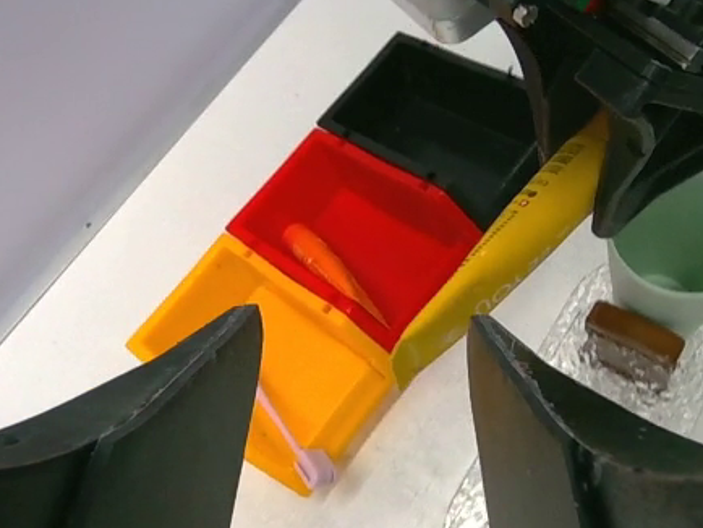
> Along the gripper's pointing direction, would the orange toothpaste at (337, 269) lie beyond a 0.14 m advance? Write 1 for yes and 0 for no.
1
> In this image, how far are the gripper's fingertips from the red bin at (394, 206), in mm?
Close to 414 mm.
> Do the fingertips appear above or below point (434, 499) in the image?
In the image, the fingertips are above point (434, 499).
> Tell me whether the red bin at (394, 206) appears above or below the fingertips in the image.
The red bin at (394, 206) appears above the fingertips in the image.
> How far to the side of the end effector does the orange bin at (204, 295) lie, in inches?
Roughly 5.7 in left.
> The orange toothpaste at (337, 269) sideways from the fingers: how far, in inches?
Approximately 1.3 in left.
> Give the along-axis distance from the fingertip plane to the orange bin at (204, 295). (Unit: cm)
Roughly 22.2 cm.
